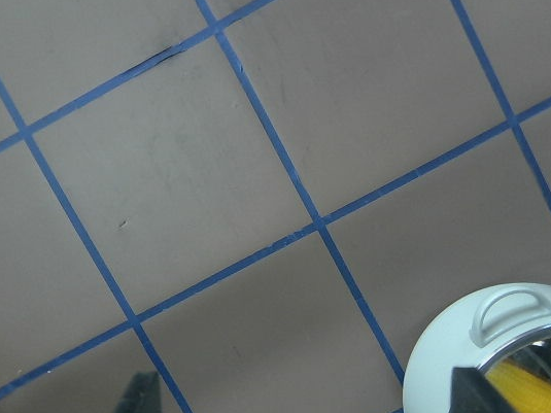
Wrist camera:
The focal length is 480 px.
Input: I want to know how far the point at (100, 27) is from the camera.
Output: ~50.3cm.
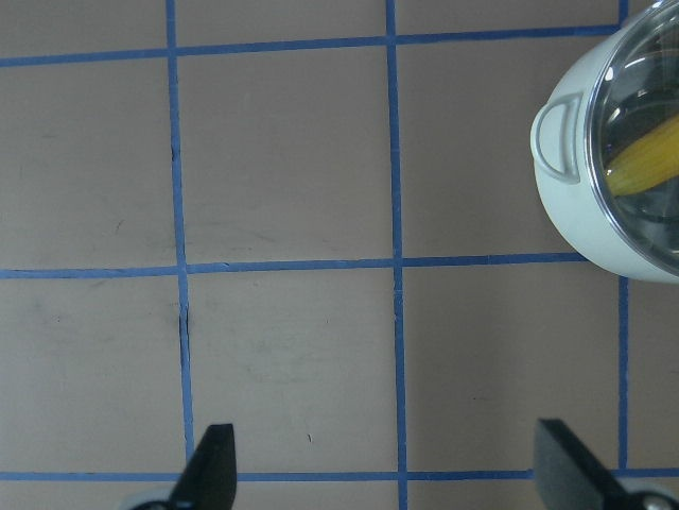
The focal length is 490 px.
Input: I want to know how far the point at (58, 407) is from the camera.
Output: ~55.9cm.
